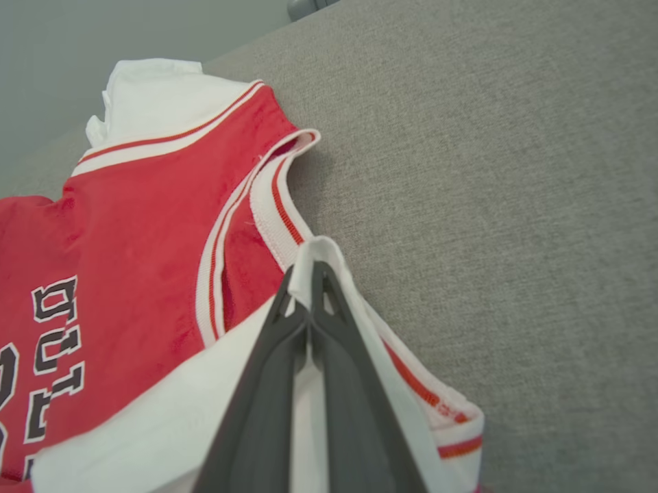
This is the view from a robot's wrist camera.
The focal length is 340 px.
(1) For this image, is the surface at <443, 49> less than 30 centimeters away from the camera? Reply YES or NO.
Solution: YES
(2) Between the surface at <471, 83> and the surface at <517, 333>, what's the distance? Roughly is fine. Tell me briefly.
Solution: approx 12 centimeters
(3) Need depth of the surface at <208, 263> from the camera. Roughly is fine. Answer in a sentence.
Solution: I'd estimate 15 centimeters.
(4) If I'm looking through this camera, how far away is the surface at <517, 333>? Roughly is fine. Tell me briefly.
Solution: Depth: 11 centimeters.
